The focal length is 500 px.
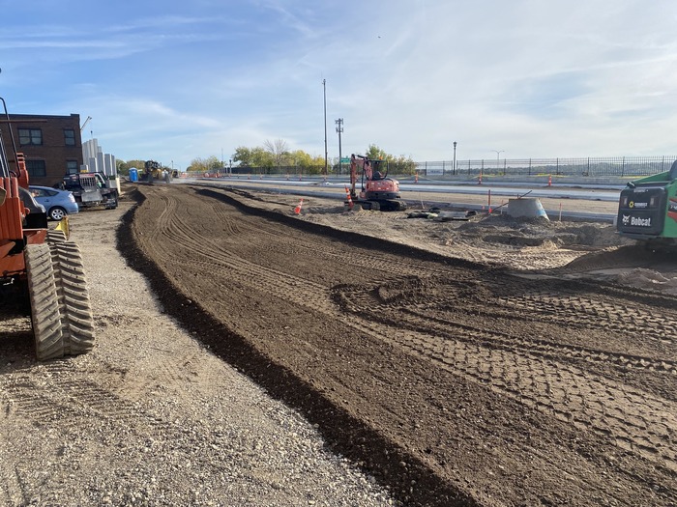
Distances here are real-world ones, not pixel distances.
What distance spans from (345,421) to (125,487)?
63.5 inches

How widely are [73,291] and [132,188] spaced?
47.1 metres

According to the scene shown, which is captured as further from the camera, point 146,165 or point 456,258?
point 146,165

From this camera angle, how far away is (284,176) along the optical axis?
75.3 meters

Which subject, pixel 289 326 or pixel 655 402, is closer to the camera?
pixel 655 402

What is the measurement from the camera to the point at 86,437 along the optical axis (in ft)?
12.2

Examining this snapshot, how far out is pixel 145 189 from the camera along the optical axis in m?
42.9

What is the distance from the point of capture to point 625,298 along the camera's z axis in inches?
289

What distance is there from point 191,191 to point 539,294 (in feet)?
113

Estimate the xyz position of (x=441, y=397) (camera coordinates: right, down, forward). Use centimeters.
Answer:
(90, 126, 434)

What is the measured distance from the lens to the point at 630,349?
5434 mm

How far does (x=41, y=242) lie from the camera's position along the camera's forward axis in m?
5.91

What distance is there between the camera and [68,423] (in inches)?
156

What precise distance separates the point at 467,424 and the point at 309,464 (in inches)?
50.9

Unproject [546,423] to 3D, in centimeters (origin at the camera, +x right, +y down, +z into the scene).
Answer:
(163, 133, 389)

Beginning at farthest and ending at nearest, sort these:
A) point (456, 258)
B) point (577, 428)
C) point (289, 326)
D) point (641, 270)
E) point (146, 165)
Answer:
point (146, 165) > point (456, 258) > point (641, 270) > point (289, 326) > point (577, 428)

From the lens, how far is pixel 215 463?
3.41m

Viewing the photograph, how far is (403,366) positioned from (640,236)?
22.8 ft

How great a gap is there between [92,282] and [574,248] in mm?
11008

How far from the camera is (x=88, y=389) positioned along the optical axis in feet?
15.0

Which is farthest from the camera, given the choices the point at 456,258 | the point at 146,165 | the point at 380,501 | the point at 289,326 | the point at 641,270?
the point at 146,165

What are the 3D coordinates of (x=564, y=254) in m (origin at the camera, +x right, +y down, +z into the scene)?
(5.29, 0.02, 11.67)

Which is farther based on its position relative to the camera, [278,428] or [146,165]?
[146,165]
